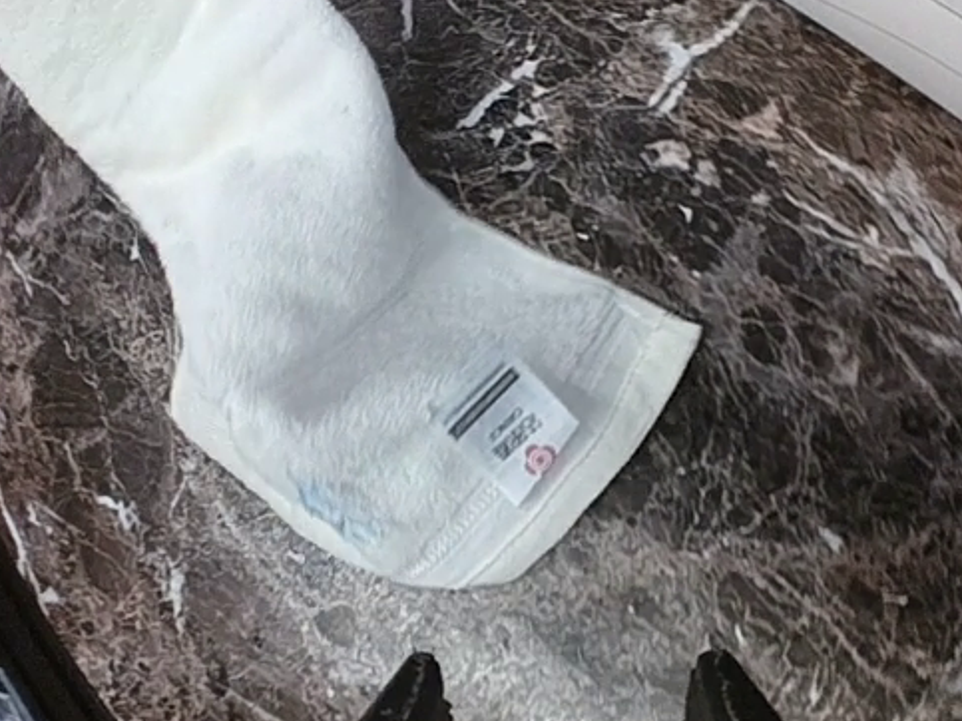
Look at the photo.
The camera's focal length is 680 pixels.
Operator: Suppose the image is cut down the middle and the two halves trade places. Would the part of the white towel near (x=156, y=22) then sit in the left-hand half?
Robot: no
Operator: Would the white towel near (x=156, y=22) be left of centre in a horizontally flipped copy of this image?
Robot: no
